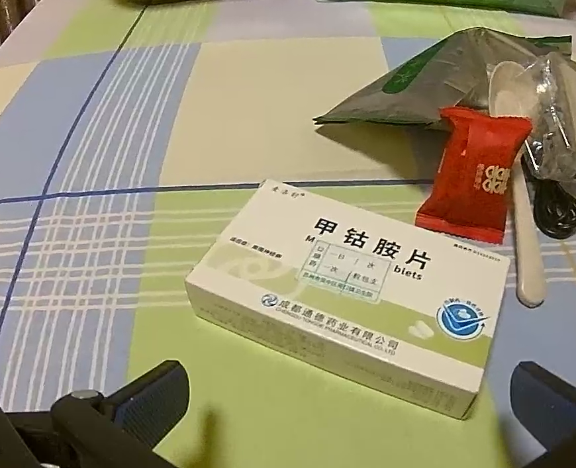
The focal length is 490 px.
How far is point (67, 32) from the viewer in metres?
0.40

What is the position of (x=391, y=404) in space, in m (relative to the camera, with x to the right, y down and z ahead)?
(0.039, 0.065, 0.179)

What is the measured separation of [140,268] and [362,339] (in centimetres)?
11.3

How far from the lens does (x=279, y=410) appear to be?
17.9cm

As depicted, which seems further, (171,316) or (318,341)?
(171,316)

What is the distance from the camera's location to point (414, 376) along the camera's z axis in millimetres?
163

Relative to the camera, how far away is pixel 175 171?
270mm

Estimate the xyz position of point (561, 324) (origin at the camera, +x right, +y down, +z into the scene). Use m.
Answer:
(0.124, 0.041, 0.198)

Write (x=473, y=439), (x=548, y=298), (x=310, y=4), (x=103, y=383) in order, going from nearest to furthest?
(x=473, y=439), (x=103, y=383), (x=548, y=298), (x=310, y=4)

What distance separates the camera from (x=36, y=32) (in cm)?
40.7

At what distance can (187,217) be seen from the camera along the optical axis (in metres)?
0.25

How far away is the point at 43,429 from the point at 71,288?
0.480 feet

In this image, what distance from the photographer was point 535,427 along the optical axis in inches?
4.34

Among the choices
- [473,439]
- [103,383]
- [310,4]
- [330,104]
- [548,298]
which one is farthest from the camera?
[310,4]

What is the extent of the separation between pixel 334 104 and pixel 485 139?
4.66 inches

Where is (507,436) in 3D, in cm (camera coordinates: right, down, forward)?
(8.2, 7.8, 16.4)

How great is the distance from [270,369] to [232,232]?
0.195 feet

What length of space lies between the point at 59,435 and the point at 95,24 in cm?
42.0

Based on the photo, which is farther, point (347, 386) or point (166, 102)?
point (166, 102)

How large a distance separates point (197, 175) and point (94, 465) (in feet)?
0.68

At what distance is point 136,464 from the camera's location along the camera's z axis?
0.233 ft

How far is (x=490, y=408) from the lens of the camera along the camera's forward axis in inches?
6.83
